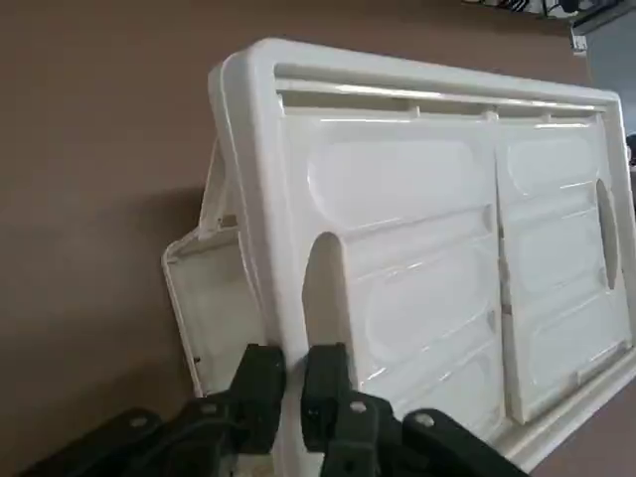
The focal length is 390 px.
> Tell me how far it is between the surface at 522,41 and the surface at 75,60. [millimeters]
Estimated: 718 mm.
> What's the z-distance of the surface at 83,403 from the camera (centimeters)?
Somewhere near 30.1 cm.
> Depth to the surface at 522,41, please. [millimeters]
About 695 mm.
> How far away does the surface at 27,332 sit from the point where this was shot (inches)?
It's about 11.3 in away.
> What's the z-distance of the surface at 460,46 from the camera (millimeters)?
Depth: 598 mm.
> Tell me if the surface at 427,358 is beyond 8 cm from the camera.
Yes
